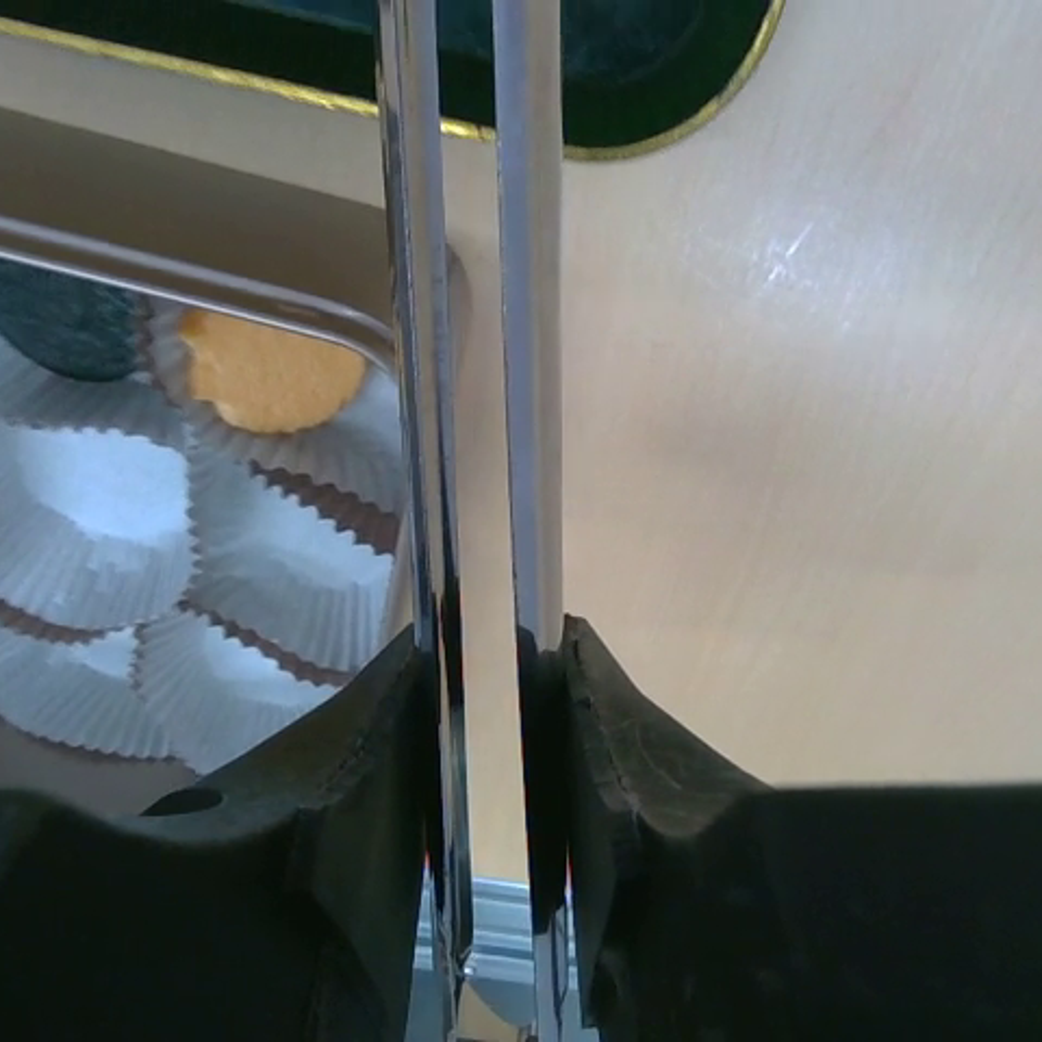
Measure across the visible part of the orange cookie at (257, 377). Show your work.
True size ≈ 3.6 cm
Endpoints: (190, 360), (345, 401)
Size in pixels = √((345 - 190)² + (401 - 360)²) = 160 px
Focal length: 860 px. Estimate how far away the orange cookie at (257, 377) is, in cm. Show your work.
Distance from the camera = focal length · true size / size in pixels = 860 · 3.6 / 160 = 19.4 cm
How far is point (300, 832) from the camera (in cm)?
6.1
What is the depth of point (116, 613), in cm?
24.5
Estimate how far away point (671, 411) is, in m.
0.220
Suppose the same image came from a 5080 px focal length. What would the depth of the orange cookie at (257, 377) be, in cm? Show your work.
Distance from the camera = focal length · true size / size in pixels = 5080 · 3.6 / 160 = 114.3 cm
